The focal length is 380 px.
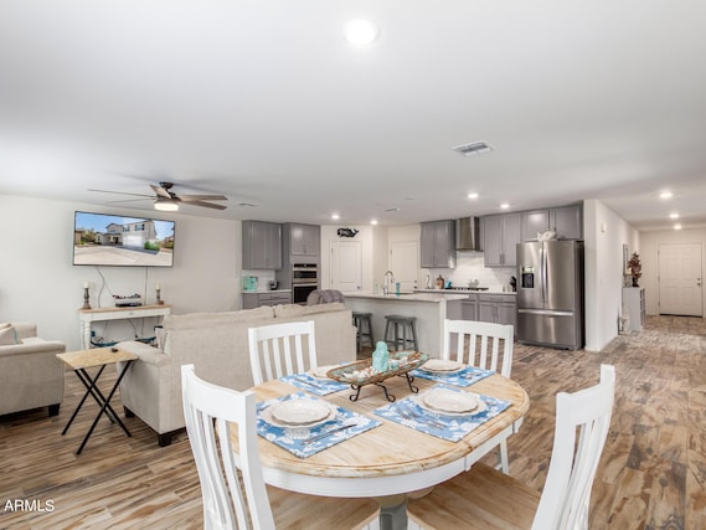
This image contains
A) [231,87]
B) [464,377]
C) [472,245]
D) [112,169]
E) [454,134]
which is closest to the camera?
[464,377]

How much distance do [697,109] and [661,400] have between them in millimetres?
2745

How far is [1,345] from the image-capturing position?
11.5ft

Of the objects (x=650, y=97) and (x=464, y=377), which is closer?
(x=464, y=377)

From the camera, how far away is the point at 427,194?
17.4 ft

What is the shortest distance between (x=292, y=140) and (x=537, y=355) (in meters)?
4.71

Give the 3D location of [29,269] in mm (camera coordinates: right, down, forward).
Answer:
(-4560, 69, 5504)

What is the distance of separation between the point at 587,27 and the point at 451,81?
68 cm

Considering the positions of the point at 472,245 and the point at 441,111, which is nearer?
the point at 441,111

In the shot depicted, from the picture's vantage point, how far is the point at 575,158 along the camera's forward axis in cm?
357

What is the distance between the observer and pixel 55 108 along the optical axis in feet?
8.23

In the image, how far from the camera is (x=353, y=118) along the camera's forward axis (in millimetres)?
2659

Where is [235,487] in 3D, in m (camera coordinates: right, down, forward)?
(-0.32, 0.61, 1.06)

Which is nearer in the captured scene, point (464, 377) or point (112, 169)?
point (464, 377)

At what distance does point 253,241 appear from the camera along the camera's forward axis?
7.75m

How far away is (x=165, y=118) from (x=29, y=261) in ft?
14.5

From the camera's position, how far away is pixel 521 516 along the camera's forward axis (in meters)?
1.27

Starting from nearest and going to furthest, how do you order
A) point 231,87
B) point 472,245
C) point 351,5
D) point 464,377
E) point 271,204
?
point 351,5 → point 464,377 → point 231,87 → point 271,204 → point 472,245

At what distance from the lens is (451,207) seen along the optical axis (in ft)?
21.3

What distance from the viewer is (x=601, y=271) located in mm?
6026

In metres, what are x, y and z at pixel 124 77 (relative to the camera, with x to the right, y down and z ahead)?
(-1.25, -1.03, 2.12)

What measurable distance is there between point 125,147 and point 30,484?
8.17 feet

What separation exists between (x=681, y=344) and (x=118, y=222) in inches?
370
